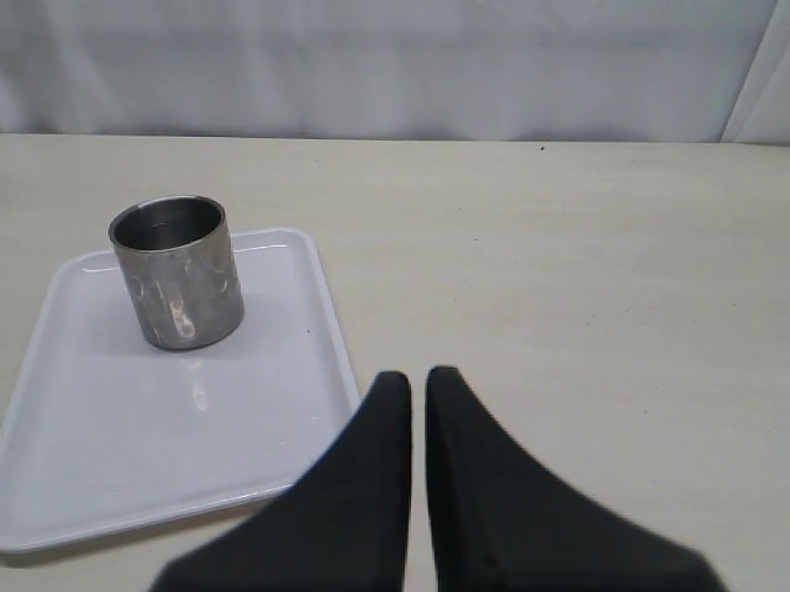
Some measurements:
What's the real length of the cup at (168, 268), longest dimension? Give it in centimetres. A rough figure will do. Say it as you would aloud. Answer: eleven centimetres
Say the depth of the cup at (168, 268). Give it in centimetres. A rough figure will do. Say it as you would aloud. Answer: thirty-eight centimetres
